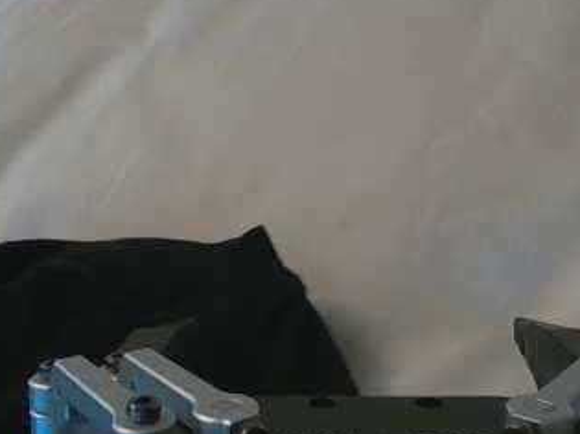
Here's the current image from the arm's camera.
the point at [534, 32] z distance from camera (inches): 11.0
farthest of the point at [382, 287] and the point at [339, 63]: point at [339, 63]
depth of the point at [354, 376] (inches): 8.4
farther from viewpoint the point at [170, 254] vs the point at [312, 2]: point at [312, 2]
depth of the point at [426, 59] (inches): 11.6
